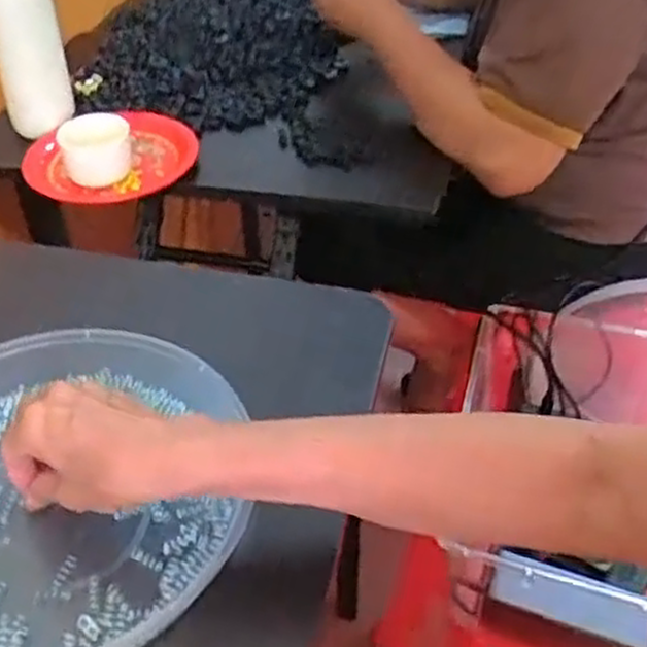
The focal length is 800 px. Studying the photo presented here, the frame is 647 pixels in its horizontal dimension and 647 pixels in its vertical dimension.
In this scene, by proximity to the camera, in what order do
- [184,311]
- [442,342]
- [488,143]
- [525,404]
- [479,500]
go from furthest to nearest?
1. [442,342]
2. [525,404]
3. [488,143]
4. [184,311]
5. [479,500]

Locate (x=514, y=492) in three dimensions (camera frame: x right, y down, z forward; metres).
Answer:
(0.091, 0.081, 0.400)

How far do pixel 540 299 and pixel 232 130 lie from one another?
0.404 metres

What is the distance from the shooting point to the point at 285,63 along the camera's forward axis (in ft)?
3.023

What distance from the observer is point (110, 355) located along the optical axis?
21.17 inches

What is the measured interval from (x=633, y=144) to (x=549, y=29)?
0.216 metres

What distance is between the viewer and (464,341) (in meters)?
1.219

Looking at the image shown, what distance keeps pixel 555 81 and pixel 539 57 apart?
0.114 feet

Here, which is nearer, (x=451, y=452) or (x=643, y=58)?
(x=451, y=452)

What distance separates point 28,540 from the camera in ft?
1.497

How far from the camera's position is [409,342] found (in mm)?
1230

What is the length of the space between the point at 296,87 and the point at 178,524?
22.69 inches

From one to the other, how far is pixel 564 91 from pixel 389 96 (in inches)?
8.39

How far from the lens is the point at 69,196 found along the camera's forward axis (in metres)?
0.732

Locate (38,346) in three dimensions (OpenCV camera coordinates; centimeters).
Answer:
(-19.2, 1.6, 53.0)

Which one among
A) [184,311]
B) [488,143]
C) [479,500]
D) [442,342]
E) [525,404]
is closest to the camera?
[479,500]

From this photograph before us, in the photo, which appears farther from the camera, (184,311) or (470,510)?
(184,311)

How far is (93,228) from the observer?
867 millimetres

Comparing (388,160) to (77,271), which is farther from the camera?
(388,160)

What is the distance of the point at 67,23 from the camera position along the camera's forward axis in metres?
1.275

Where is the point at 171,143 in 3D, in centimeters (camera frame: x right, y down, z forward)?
(-15.5, -18.4, 80.0)

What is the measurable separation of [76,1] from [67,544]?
41.39 inches

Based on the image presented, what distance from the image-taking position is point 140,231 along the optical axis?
895 mm
